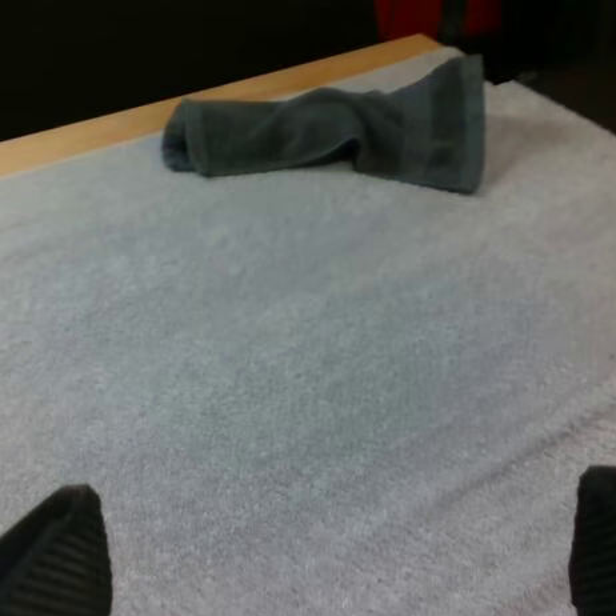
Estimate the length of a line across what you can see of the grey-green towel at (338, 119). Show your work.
Real size ≈ 26.3 cm
Edge pixels: (173, 113), (484, 125)
Size in the image = √((484 - 173)² + (125 - 113)²) = 311 px
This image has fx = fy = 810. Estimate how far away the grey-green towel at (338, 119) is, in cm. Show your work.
Distance from the camera = focal length × real size / size in the image = 810 × 26.3 / 311 = 68.5 cm
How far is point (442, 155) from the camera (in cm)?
69.4
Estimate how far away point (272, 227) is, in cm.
62.4
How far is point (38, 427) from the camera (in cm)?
47.0
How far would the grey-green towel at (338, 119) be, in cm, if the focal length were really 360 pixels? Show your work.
Distance from the camera = focal length × real size / size in the image = 360 × 26.3 / 311 = 30.4 cm
